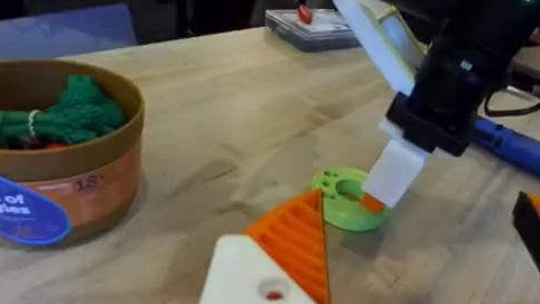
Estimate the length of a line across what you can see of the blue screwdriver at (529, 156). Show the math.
Physical size ≈ 4.7 cm
Opposite edges: (523, 170), (536, 140)
Size in pixels = √((536 - 523)² + (170 - 140)²) = 33 px
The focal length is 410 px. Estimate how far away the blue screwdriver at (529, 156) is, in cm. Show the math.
Depth = focal length · physical size / size in pixels = 410 · 4.7 / 33 = 58.4 cm
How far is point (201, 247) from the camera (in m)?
0.35
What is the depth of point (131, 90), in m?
0.34
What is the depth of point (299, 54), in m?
0.77
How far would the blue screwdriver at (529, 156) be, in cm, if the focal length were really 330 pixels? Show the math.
Depth = focal length · physical size / size in pixels = 330 · 4.7 / 33 = 47.0 cm
